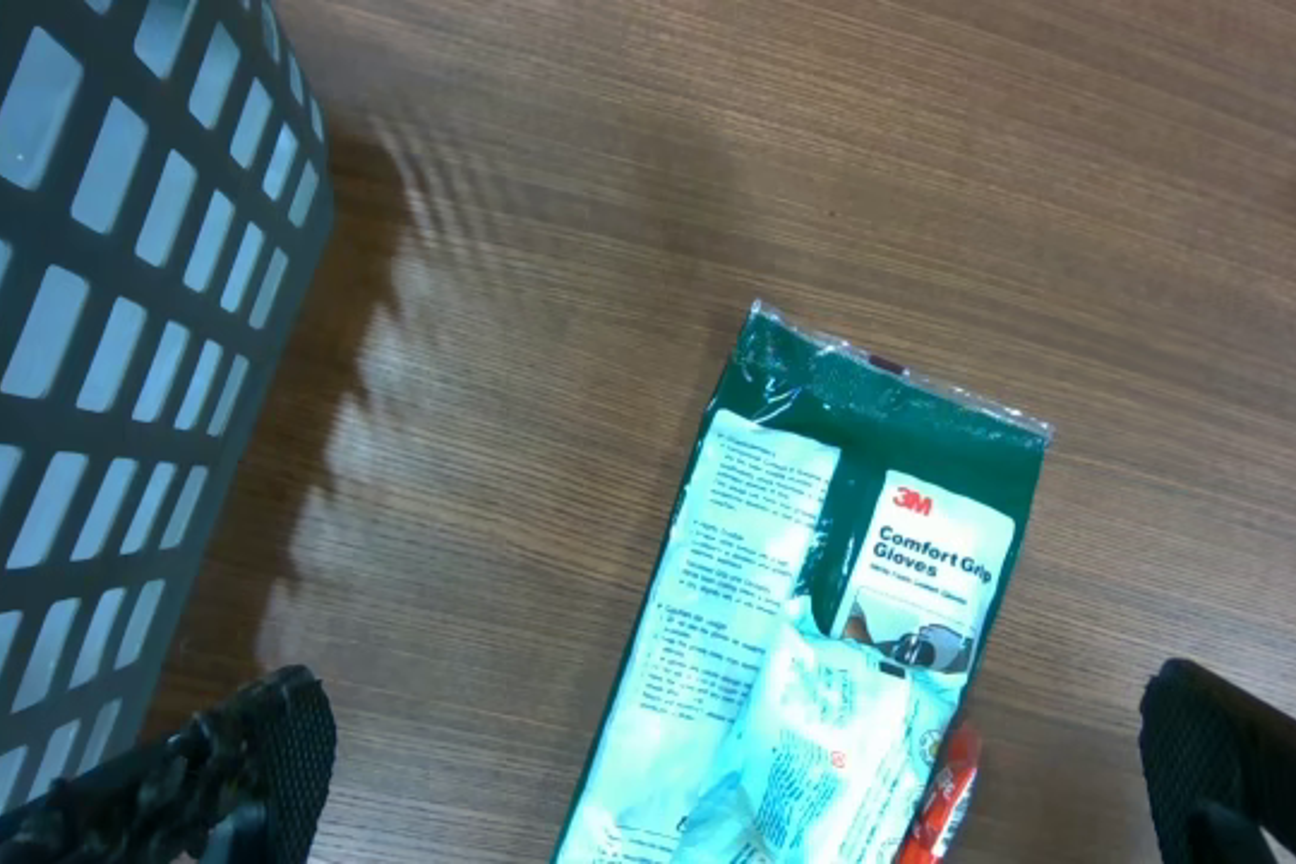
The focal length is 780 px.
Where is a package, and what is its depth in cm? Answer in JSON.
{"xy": [824, 757], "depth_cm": 25.8}
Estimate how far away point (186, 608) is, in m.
0.279
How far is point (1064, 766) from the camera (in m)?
0.316
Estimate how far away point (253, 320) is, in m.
0.243
